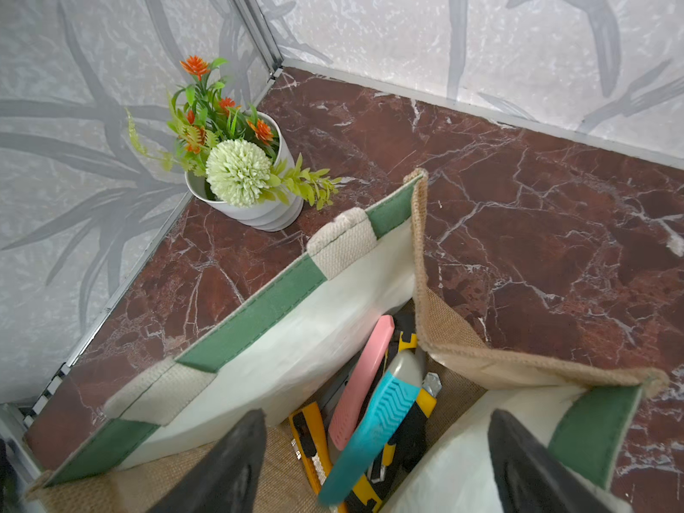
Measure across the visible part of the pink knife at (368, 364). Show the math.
Actual span ≈ 14.5 cm
Opposite edges: (333, 445), (390, 316)
Apparent span = √((390 − 333)² + (445 − 316)²) = 141 px
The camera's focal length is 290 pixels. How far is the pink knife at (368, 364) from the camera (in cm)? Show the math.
Depth = focal length × actual span ÷ apparent span = 290 × 14.5 ÷ 141 = 29.8 cm
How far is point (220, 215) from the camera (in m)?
0.477
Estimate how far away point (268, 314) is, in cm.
17.1
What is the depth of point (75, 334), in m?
0.494
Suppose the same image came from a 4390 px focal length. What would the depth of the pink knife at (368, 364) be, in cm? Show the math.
Depth = focal length × actual span ÷ apparent span = 4390 × 14.5 ÷ 141 = 451.5 cm
